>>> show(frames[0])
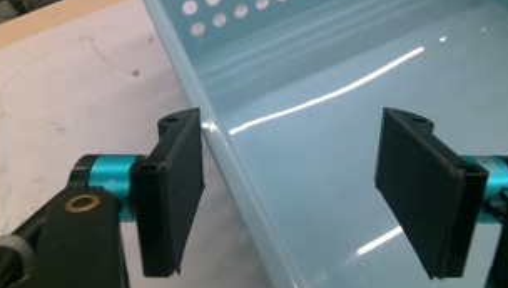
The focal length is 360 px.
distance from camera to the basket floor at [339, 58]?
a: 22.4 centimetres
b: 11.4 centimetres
a
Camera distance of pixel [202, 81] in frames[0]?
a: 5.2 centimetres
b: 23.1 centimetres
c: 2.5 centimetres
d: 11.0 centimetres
b
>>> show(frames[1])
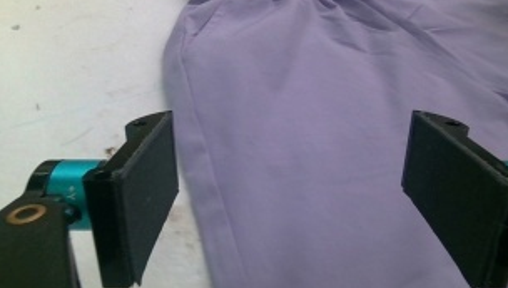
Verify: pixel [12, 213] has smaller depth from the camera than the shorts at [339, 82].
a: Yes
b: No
a
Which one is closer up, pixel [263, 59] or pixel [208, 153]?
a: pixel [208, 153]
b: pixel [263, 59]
a
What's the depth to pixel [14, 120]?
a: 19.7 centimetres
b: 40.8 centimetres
a
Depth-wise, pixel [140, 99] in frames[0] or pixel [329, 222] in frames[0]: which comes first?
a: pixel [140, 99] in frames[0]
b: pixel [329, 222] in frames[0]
b
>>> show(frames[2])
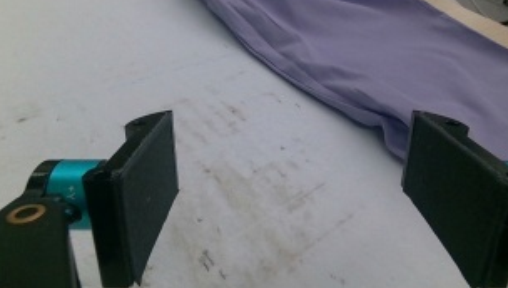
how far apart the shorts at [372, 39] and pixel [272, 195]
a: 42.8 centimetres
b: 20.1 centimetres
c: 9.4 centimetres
b
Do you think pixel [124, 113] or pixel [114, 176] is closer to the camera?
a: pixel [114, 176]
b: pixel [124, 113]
a
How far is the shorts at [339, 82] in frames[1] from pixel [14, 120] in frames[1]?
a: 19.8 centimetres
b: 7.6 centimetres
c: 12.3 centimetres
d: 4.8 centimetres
a
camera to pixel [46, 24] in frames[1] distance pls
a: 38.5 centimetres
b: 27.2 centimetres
b
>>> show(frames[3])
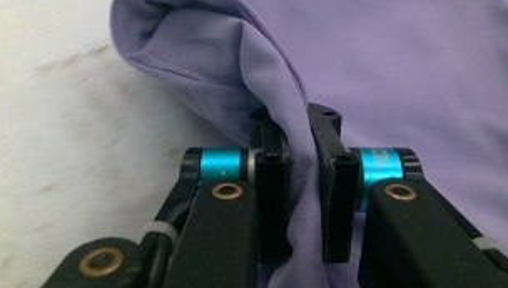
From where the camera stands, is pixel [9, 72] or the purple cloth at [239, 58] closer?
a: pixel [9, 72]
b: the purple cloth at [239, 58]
b
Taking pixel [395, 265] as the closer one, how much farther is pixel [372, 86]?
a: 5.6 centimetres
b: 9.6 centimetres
b
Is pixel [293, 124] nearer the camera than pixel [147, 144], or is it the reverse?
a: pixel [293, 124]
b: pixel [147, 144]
a
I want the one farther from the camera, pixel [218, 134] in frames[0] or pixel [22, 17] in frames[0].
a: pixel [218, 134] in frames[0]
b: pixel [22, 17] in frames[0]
b
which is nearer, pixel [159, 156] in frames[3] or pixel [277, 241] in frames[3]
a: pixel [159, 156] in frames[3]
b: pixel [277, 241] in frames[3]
b
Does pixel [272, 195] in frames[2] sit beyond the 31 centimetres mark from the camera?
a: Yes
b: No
b
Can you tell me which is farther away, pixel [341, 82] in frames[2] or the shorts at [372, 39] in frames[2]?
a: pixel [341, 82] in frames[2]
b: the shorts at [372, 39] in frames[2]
b
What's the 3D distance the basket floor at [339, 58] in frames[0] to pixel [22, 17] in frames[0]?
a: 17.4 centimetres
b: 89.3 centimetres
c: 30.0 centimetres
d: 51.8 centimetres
c
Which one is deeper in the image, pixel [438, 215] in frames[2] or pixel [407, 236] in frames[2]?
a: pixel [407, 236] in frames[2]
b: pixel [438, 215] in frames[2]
a
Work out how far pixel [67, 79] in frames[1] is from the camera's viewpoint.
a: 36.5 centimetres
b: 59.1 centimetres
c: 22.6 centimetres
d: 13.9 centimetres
c
